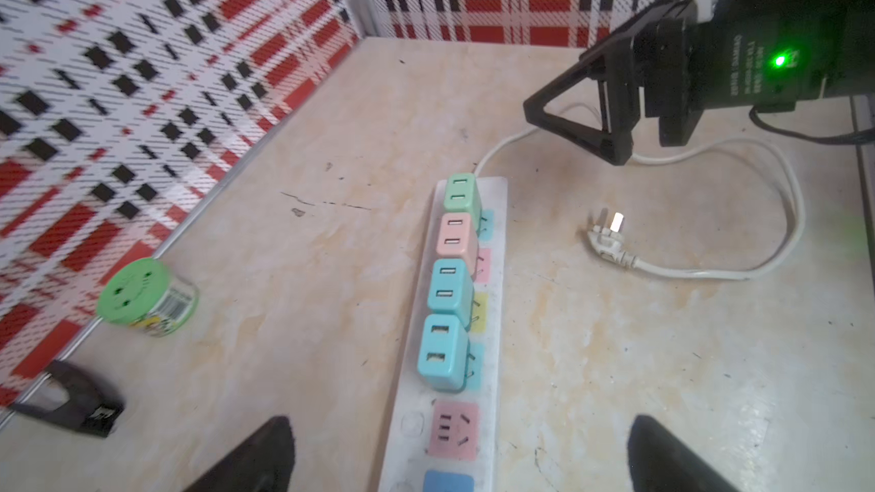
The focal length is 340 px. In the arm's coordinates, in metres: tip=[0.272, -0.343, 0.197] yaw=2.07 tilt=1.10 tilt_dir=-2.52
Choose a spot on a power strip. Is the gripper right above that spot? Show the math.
Power strip: at (409, 455)
Spot straight below the gripper: (518, 480)
Error right in the image: about -0.072 m
Error up in the image: about 0.014 m
Image right, in the arm's axes = (cos(yaw), sin(yaw)) = (cos(2.07), sin(2.07)) = (-0.479, 0.878)
Image up, in the arm's axes = (-sin(yaw), cos(yaw)) = (-0.878, -0.479)
Move = error right * image right + error up * image up = -0.072 * (-0.479, 0.878) + 0.014 * (-0.878, -0.479) = (0.022, -0.070) m
Target = tip + move = (0.272, -0.343) + (0.022, -0.070) = (0.294, -0.413) m
Distance to move = sqrt(0.022^2 + (-0.070)^2) = 0.073 m
Lined up (within 0.02 m)? 0.073 >= 0.02, so no
